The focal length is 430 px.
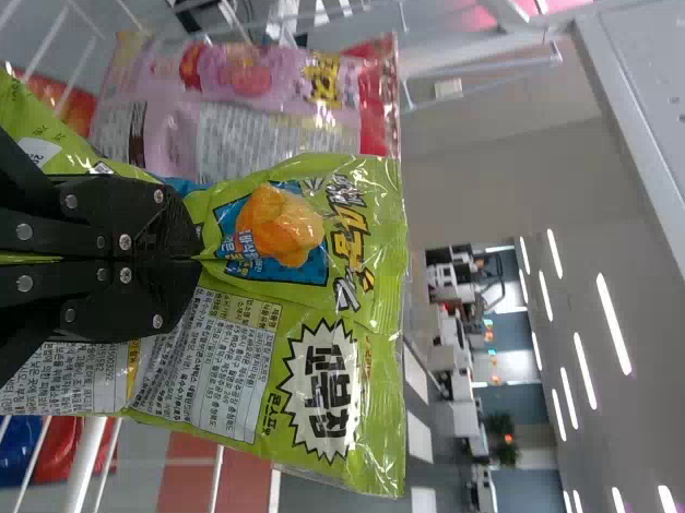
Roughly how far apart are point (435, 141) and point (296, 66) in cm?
167.3

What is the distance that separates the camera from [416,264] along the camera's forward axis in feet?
21.511

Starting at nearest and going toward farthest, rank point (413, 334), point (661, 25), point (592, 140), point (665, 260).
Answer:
point (665, 260) → point (661, 25) → point (592, 140) → point (413, 334)

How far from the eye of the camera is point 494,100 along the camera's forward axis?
181.2 centimetres

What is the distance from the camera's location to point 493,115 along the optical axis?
5.917ft

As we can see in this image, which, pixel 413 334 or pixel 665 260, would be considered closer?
pixel 665 260

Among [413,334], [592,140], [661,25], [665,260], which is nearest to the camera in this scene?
[665,260]

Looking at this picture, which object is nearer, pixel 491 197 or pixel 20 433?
pixel 20 433

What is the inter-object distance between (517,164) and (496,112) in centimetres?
24.1

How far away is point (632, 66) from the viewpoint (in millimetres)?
271

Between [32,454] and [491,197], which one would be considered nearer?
[32,454]

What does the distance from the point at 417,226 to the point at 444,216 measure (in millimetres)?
143

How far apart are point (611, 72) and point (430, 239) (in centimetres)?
200.1

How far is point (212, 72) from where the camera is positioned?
0.277 m

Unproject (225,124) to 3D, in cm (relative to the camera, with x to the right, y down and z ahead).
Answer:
(-7.3, -8.2, 26.7)

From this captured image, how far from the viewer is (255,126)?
26.9cm

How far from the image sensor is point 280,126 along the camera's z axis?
0.272 m

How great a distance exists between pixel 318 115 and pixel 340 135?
20 millimetres

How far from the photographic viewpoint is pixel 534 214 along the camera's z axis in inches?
81.52

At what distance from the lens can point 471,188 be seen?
6.497ft

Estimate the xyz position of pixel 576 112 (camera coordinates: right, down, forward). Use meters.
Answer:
(0.937, -0.578, 1.706)

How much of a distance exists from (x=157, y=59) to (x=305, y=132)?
113 millimetres

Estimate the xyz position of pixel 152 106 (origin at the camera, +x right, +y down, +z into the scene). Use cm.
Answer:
(-11.9, -9.5, 27.0)
